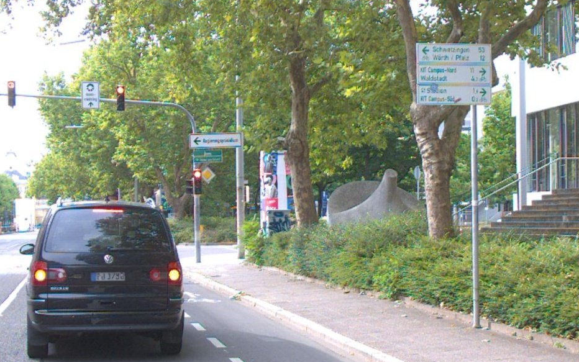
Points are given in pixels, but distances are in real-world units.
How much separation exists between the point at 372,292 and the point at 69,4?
14.5m

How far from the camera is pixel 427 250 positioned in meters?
16.1

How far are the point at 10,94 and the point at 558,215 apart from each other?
740 inches

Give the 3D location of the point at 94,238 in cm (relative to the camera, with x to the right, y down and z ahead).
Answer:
(-209, 59, 1080)

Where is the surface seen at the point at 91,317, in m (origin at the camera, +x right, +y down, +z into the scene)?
(-2.05, 1.34, 10.36)

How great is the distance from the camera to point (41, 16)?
28199mm

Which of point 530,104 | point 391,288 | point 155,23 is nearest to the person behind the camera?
point 391,288

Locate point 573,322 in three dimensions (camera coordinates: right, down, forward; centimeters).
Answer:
(314, 150, 1099)

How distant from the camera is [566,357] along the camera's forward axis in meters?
10.0

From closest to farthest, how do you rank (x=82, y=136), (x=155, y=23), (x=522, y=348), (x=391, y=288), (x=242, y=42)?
(x=522, y=348) → (x=391, y=288) → (x=242, y=42) → (x=155, y=23) → (x=82, y=136)

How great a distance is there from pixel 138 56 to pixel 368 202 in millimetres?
38004

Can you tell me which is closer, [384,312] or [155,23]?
[384,312]

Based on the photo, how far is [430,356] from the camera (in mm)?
10732

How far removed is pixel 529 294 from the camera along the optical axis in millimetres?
12425

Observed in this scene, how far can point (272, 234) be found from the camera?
32.4 meters

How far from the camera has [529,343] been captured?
36.7 ft

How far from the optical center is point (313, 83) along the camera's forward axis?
89.5 ft

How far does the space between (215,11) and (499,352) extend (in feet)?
61.2

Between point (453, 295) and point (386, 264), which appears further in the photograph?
point (386, 264)

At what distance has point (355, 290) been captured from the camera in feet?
62.4

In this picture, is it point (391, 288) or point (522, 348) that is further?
point (391, 288)

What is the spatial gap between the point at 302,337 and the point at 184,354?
233 cm

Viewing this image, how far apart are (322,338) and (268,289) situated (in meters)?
7.74
